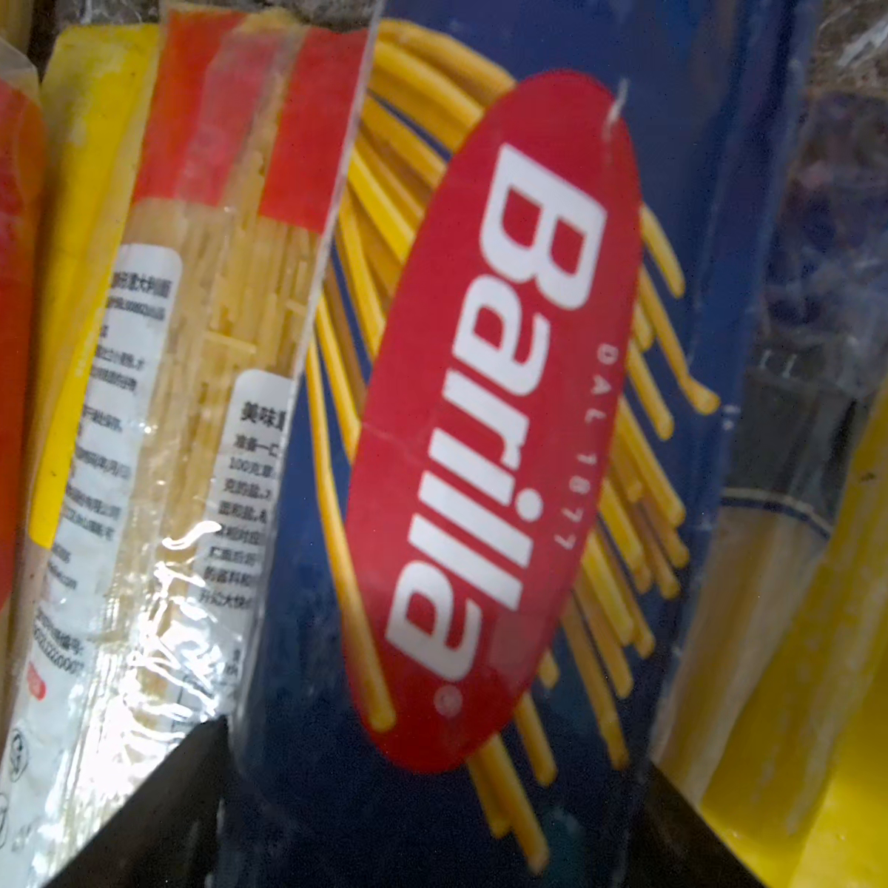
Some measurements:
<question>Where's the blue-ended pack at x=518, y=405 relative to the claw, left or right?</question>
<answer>For the blue-ended pack at x=518, y=405, it's right.</answer>
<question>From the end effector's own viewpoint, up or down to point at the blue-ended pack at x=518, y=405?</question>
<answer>Up, in the image.</answer>
